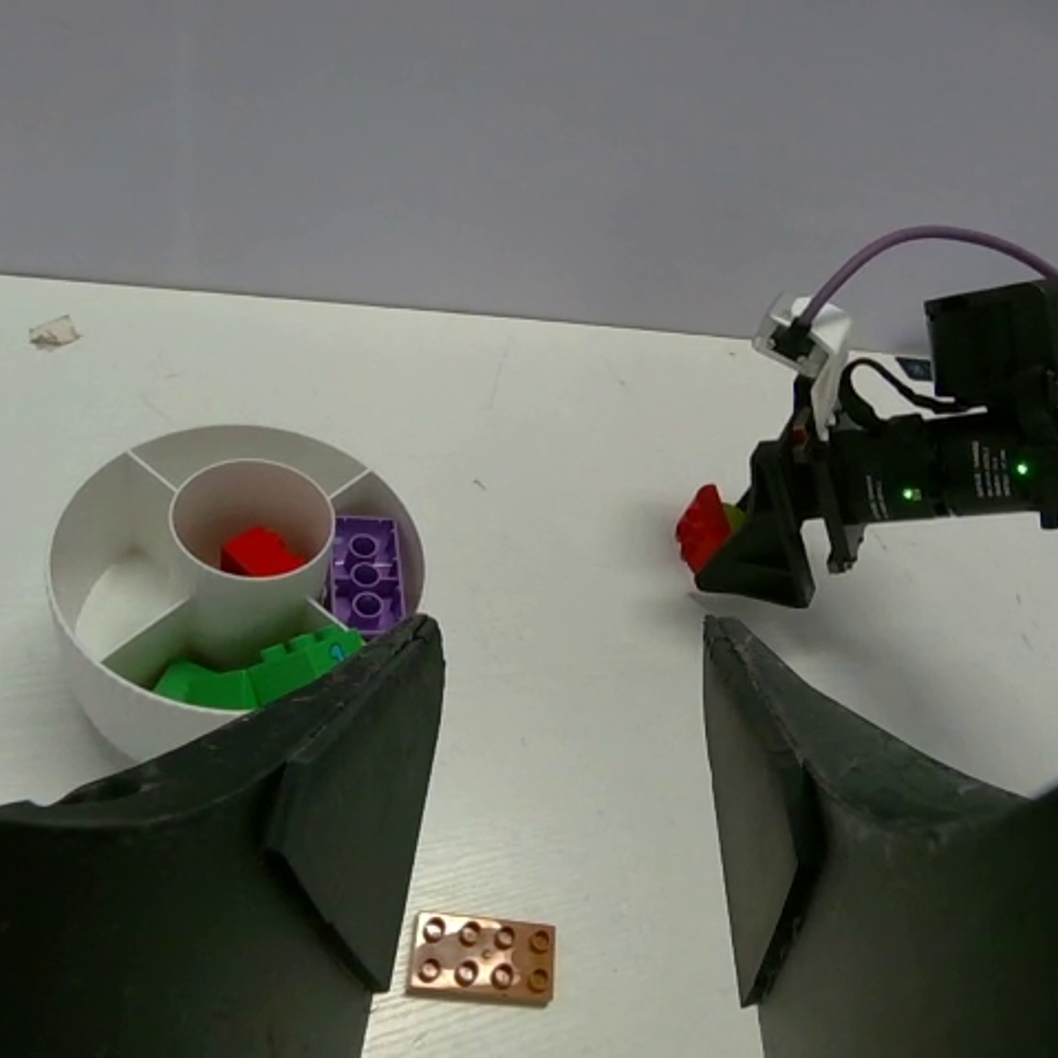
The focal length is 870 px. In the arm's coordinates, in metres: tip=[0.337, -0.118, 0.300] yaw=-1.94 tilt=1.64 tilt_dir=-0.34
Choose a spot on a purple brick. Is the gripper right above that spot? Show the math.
Purple brick: at (364, 589)
Spot straight below the gripper: (330, 1038)
Offset right in the picture: about -0.031 m, after correcting for the viewing angle (in raw pixels, the point is right of the landing spot)
Offset up in the picture: about 0.156 m
Picture right, in the arm's axes = (cos(yaw), sin(yaw)) = (cos(-1.94), sin(-1.94)) = (-0.361, -0.933)
Picture up, in the arm's axes = (-sin(yaw), cos(yaw)) = (0.933, -0.361)
Move = offset right * picture right + offset up * picture up = -0.031 * (-0.361, -0.933) + 0.156 * (0.933, -0.361) = (0.157, -0.027) m
New position = tip + move = (0.337, -0.118) + (0.157, -0.027) = (0.494, -0.145) m
Distance to move = sqrt(0.157^2 + (-0.027)^2) = 0.159 m
Lined up (within 0.02 m)? 0.159 >= 0.02, so no
